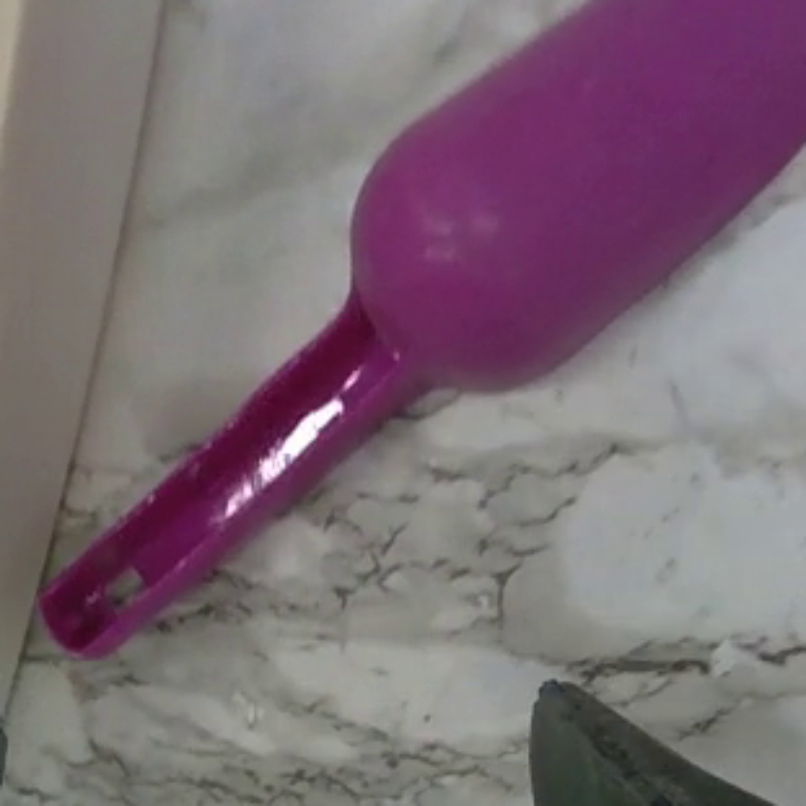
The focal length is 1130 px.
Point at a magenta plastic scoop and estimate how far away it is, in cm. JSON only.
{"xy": [566, 180], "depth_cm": 21.8}
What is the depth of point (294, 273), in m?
0.28
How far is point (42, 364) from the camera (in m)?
0.26
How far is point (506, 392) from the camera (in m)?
0.26
